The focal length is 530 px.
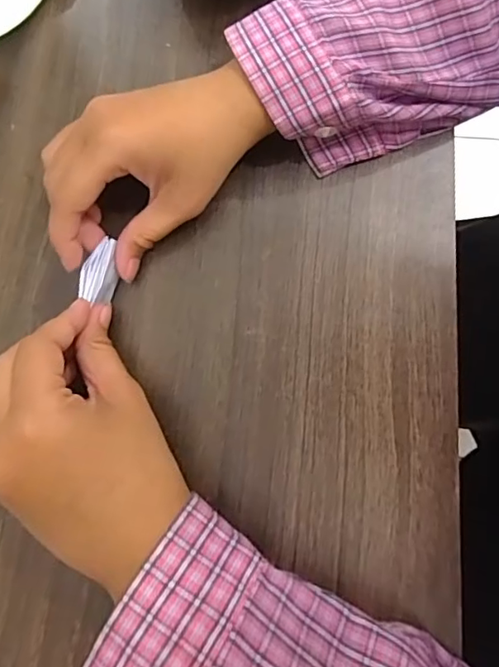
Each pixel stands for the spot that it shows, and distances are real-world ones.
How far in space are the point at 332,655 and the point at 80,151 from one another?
0.722ft

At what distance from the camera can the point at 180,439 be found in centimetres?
26.8

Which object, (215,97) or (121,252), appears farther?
(121,252)

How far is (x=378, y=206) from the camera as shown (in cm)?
27.1

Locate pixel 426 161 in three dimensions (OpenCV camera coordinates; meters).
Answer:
(0.097, -0.094, 0.271)

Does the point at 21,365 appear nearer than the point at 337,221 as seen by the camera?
Yes

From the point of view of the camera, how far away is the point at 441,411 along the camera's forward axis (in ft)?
0.859

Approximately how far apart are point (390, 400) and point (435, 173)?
0.120 m

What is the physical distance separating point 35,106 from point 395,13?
0.204 meters

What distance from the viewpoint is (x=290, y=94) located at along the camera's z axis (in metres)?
0.227

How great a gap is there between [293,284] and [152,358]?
0.258ft

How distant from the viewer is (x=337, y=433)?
26.3cm

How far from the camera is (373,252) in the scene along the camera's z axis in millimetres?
269

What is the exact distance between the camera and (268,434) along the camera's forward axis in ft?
0.873

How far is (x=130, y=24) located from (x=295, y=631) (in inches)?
12.07

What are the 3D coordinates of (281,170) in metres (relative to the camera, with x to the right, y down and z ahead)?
(0.018, -0.090, 0.276)

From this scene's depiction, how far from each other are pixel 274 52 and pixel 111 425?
0.570ft

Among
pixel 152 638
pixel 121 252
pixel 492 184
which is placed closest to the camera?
pixel 152 638

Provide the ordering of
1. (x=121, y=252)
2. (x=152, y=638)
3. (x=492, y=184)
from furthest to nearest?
(x=492, y=184) → (x=121, y=252) → (x=152, y=638)

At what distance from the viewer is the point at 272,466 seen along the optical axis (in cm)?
26.5

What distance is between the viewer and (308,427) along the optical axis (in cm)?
26.5

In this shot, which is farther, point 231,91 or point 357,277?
point 357,277

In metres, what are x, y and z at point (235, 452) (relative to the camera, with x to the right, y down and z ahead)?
(-0.005, 0.050, 0.266)
